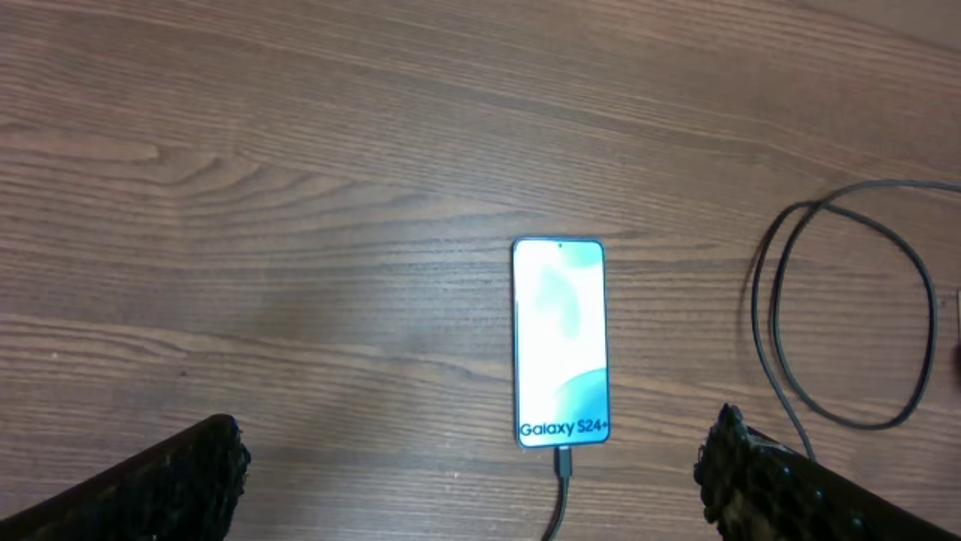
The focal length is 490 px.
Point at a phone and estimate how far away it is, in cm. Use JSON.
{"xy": [562, 382], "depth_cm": 37.1}
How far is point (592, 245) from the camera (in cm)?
38.7
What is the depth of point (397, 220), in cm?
36.4
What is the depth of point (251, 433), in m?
0.33
